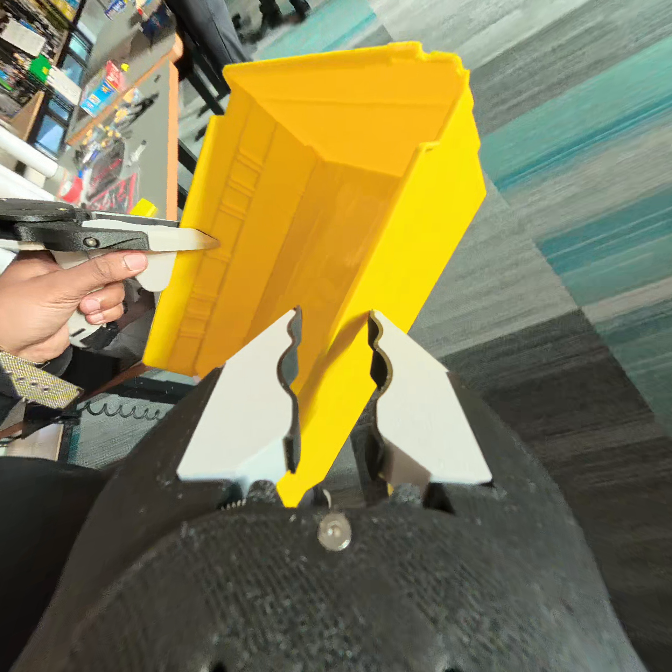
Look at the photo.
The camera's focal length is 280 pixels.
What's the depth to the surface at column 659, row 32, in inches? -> 45.0 inches.
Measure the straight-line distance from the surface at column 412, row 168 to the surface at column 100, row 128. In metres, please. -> 1.541 metres.
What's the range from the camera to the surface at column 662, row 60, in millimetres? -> 1105 millimetres.
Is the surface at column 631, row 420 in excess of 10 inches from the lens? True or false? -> True.
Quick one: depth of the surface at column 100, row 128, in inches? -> 43.0 inches.
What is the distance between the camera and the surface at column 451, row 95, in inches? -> 5.4 inches.
